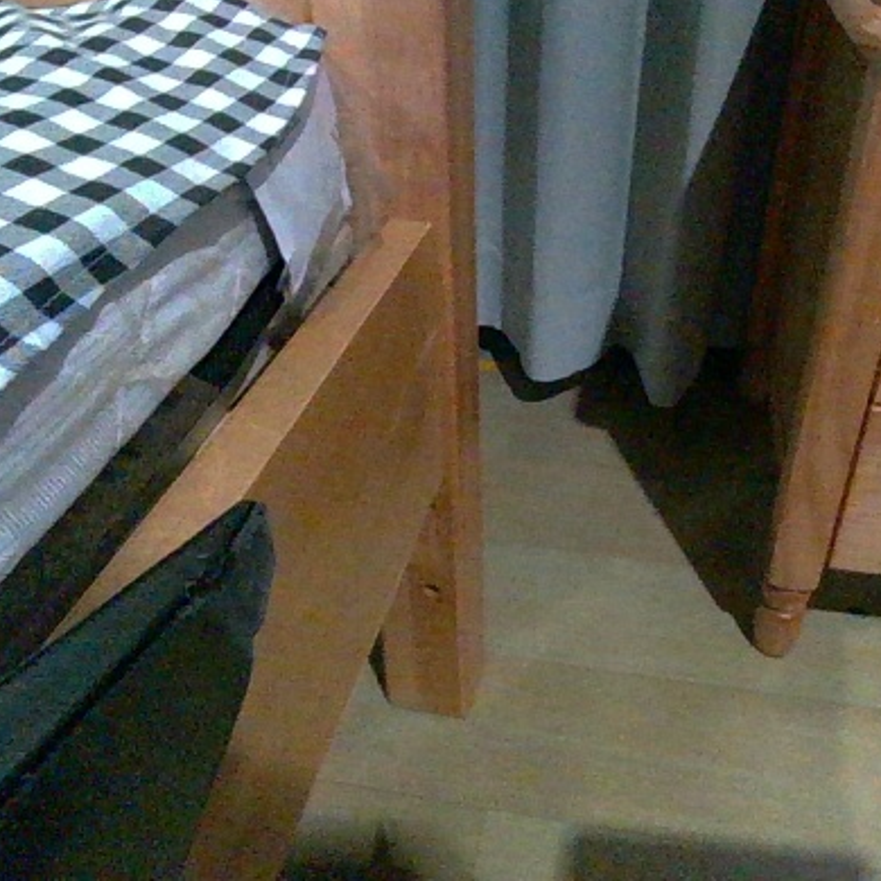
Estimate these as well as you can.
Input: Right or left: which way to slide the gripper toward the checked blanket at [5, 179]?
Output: left
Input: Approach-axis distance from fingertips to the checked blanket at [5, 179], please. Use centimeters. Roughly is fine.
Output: 15
